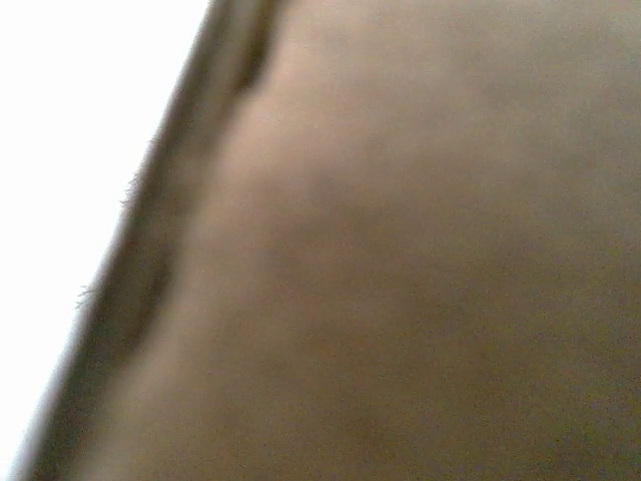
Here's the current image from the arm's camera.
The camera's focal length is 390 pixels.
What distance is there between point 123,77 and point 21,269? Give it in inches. 5.3in
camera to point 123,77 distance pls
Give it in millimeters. 247mm
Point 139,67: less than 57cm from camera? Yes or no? yes
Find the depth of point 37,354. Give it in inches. 6.4in
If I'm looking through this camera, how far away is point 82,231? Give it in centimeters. 19.1cm
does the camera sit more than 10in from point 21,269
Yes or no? no
